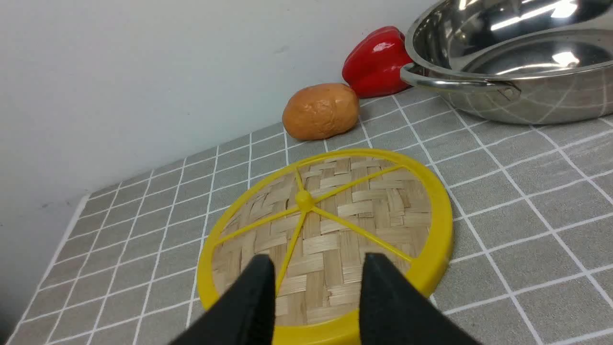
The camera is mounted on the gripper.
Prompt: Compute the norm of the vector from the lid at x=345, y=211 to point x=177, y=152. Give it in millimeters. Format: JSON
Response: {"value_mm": 323}

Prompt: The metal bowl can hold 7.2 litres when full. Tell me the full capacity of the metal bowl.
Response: The metal bowl holds 7.2 litres when full.

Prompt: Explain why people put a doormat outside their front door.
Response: People use a doormat so that visitors can wipe dirt off their shoes before coming in.

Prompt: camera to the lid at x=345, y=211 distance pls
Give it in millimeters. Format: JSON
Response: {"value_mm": 339}

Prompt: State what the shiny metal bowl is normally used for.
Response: Mixing or holding food

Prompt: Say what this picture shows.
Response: A round woven item with a yellow rim lies on a grey tiled surface, with a brown lumpy object, a glossy red object and a metal bowl behind it.

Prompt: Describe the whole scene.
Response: A grey tiled counter runs along a plain pale wall. A round woven piece with a yellow rim and yellow spokes lies in the middle, with a brown potato-like object, a shiny red object and a large metal bowl further back. Two dark gripper fingers poke in from the bottom edge.

